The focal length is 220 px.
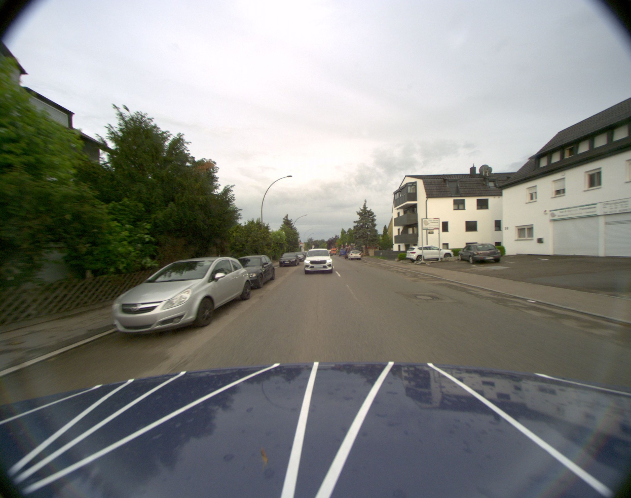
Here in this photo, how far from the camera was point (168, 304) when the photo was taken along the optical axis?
4.14 metres

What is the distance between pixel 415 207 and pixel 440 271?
19.8 meters

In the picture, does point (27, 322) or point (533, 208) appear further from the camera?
point (533, 208)

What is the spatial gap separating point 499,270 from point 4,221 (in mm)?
19194

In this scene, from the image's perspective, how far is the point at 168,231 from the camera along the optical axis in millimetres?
9071

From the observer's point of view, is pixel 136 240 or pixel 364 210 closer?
pixel 136 240

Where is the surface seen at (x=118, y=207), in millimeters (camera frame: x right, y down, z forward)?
(-6981, -1553, 7822)

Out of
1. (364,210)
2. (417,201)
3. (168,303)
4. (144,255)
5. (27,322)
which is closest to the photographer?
(168,303)

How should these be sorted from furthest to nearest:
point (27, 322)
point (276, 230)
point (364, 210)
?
point (364, 210)
point (276, 230)
point (27, 322)

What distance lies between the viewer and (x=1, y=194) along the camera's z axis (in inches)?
163

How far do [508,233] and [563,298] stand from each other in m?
18.7

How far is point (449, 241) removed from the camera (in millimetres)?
28304

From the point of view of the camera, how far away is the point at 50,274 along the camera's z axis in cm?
680

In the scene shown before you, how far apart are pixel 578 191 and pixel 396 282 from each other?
16.5 m

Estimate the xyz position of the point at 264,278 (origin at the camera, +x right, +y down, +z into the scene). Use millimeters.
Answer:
(-2400, 1244, 10129)

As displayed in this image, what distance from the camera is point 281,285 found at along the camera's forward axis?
1065 centimetres

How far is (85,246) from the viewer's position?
627cm

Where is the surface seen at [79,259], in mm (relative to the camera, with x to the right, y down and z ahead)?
(-7478, 236, 6988)

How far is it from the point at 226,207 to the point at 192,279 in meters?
5.83

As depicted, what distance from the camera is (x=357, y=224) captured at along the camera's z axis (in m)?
50.1

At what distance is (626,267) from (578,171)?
8.73m

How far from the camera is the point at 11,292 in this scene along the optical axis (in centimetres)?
510

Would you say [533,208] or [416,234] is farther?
[416,234]
